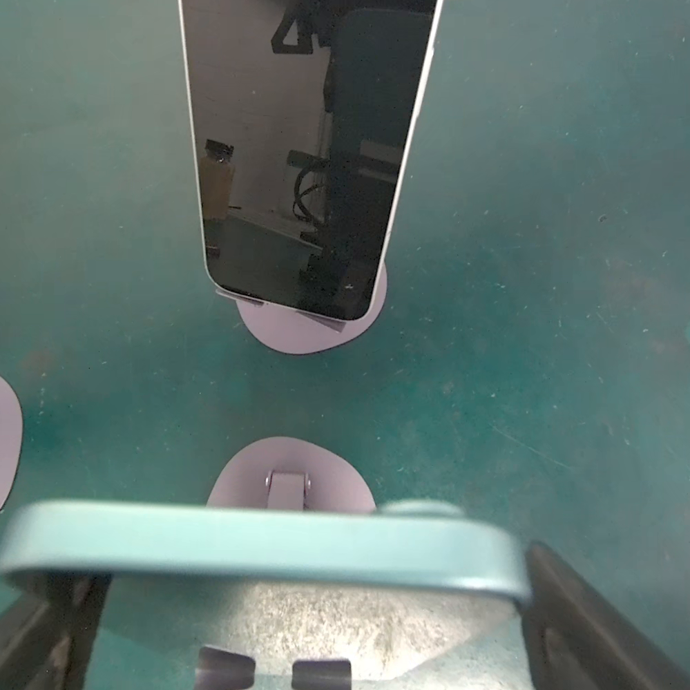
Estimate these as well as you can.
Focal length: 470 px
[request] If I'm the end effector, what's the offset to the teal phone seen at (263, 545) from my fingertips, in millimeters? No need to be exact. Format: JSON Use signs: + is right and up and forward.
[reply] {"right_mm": -5, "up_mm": 39, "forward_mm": -25}
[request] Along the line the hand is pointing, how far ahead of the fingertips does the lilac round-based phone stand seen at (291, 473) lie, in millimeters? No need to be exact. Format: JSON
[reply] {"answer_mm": 107}
